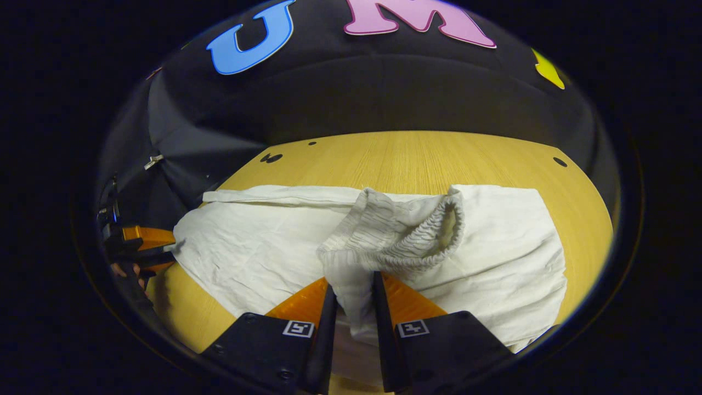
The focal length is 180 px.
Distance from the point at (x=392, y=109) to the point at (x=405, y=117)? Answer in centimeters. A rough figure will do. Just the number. 4
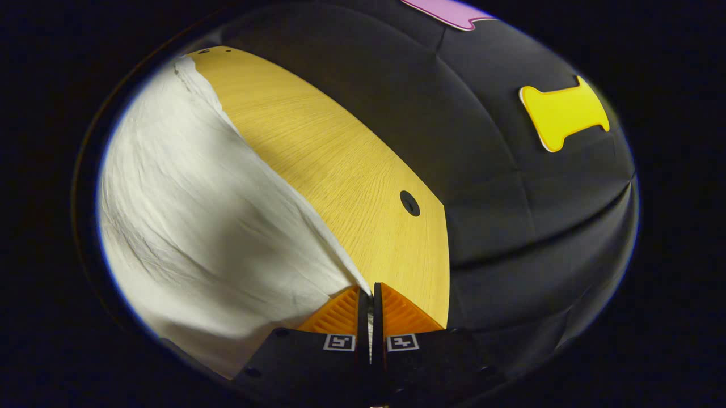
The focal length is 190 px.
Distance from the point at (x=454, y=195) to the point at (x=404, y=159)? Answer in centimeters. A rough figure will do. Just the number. 18
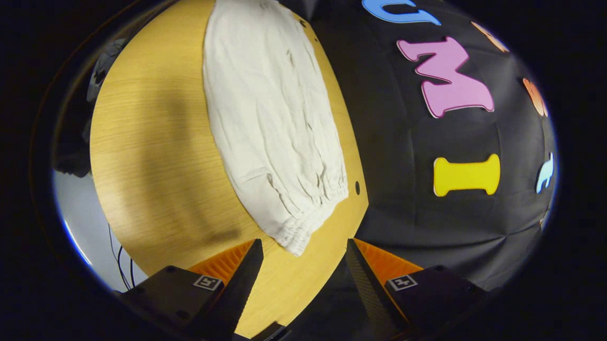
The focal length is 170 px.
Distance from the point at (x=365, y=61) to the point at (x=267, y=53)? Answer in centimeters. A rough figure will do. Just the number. 55
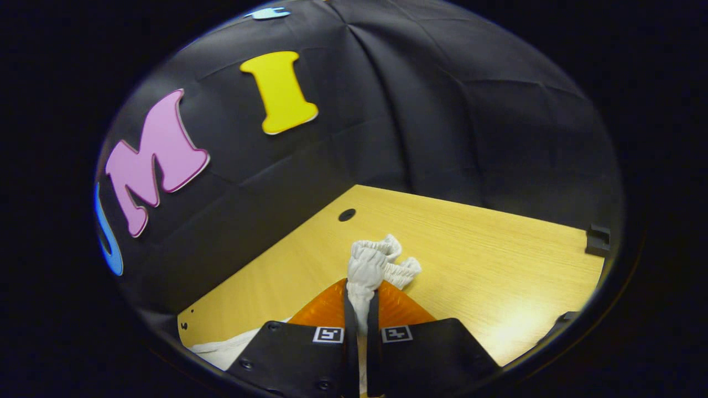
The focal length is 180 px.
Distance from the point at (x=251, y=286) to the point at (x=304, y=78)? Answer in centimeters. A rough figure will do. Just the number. 64
